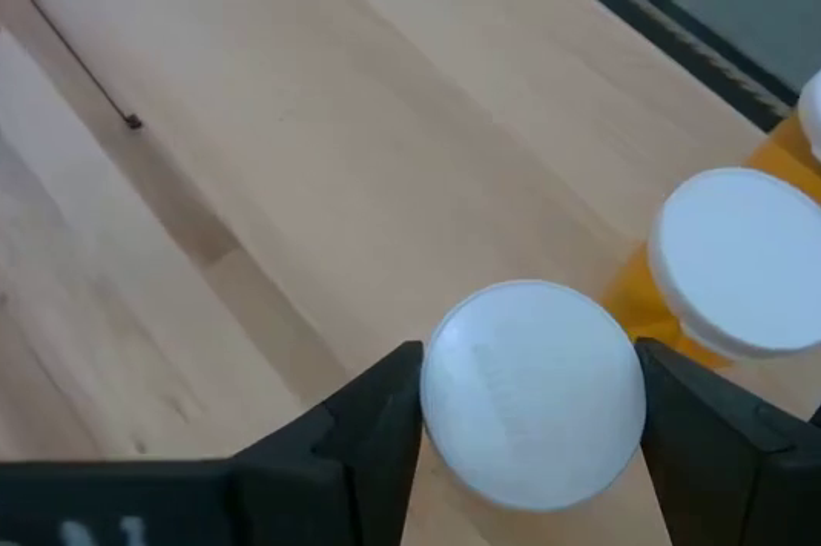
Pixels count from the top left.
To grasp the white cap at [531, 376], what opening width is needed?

4.2 cm.

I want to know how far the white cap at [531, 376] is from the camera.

9.7 cm.

